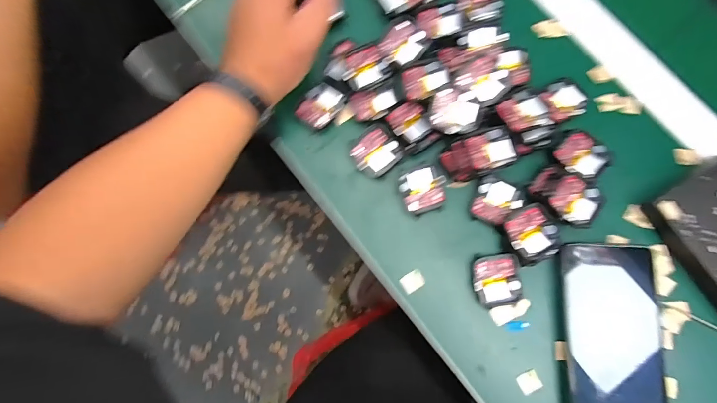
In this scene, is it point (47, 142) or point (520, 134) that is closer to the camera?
point (520, 134)

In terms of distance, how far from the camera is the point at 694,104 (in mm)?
353

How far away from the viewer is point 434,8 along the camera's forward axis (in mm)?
361

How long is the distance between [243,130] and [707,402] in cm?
44.6

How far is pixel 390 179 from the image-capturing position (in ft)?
1.12

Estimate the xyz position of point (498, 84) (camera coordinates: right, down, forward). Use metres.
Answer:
(0.126, -0.106, 0.334)

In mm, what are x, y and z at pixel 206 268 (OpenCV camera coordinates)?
(-426, 186, 1034)

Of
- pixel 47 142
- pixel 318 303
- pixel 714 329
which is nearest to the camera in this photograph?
pixel 714 329

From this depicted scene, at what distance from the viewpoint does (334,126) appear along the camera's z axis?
1.167 ft

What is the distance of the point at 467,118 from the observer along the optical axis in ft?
1.08

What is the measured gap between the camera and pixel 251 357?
1006mm

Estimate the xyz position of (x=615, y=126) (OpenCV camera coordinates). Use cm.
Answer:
(24.4, -7.1, 35.1)

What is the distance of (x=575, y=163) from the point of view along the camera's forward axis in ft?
1.08

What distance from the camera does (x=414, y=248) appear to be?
33.8 centimetres

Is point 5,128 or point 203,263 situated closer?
point 5,128

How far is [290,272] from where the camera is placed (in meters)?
1.04

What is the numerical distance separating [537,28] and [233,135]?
12.40 inches

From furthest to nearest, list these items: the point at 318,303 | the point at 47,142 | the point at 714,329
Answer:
1. the point at 318,303
2. the point at 47,142
3. the point at 714,329

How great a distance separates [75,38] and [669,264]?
72.1 cm

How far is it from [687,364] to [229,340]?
0.97 m

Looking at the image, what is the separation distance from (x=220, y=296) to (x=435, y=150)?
877mm

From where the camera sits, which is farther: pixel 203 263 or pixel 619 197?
pixel 203 263

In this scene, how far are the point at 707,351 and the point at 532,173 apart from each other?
209 millimetres
